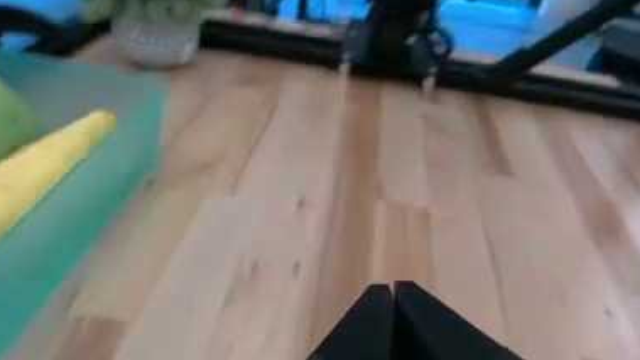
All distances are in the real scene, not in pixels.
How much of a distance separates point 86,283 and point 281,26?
0.532 metres

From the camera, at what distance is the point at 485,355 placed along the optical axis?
7.1cm

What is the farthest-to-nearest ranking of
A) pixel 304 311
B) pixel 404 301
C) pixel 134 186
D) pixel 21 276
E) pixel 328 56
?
pixel 328 56 → pixel 134 186 → pixel 304 311 → pixel 21 276 → pixel 404 301

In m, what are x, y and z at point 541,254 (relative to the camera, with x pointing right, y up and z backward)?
(0.172, -0.058, -0.416)

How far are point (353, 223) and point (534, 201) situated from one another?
0.595ft

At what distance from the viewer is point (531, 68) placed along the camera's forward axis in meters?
0.704

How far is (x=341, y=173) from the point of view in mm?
485

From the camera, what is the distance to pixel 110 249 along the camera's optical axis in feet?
1.173

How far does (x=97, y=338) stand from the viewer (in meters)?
0.292

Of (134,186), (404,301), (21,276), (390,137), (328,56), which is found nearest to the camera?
(404,301)

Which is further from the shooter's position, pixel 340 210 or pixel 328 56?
pixel 328 56

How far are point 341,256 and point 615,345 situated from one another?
0.187m

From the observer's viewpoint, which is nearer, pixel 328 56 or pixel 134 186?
pixel 134 186

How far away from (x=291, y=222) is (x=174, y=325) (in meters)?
0.129

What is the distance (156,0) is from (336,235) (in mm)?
333

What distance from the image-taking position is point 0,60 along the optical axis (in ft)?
1.457

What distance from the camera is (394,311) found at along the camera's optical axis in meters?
0.089

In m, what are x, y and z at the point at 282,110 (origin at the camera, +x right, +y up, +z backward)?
(-0.039, 0.072, -0.585)

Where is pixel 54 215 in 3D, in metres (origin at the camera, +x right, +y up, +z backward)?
(-0.142, -0.019, -0.296)

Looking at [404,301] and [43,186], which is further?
[43,186]

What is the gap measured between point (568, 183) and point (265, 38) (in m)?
0.412

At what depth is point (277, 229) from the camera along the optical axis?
15.77 inches

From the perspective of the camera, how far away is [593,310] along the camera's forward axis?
0.365 metres
